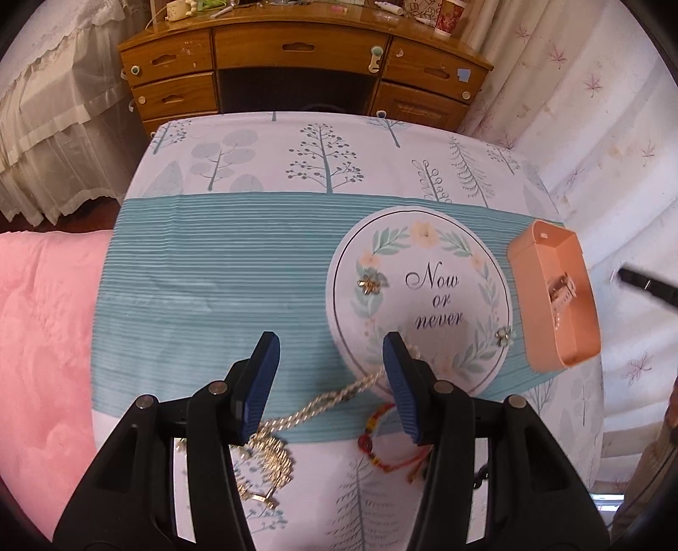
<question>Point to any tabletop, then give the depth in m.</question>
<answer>(262,262), 0.224 meters</answer>
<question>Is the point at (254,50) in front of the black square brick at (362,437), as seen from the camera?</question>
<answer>This image doesn't seem to have a black square brick in it.</answer>
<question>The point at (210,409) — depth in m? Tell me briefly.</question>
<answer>I'd say 0.065 meters.</answer>
